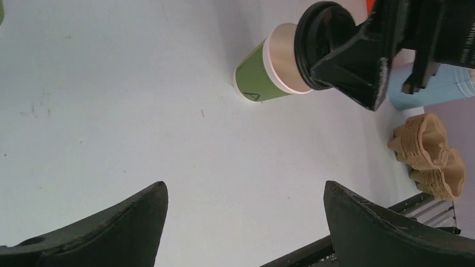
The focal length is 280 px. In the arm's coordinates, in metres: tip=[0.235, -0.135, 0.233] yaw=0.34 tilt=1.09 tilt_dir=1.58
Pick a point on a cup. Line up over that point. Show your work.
Cup: pixel (268, 79)
Going straight down, the gripper lands at: (149, 187)
Offset right in the image ≈ 0.117 m
Offset up in the image ≈ 0.132 m
Image right, in the arm's axes = (cos(yaw), sin(yaw)) = (cos(0.34), sin(0.34)) = (0.943, 0.333)
Image up, in the arm's axes = (-sin(yaw), cos(yaw)) = (-0.333, 0.943)
Move = offset right × image right + offset up × image up = 0.117 × (0.943, 0.333) + 0.132 × (-0.333, 0.943) = (0.066, 0.163) m
Target = tip + move = (0.235, -0.135) + (0.066, 0.163) = (0.301, 0.028) m
Distance to move = √(0.066² + 0.163²) = 0.176 m
Lined up already (within 0.02 m)? 0.176 ≥ 0.02, so no
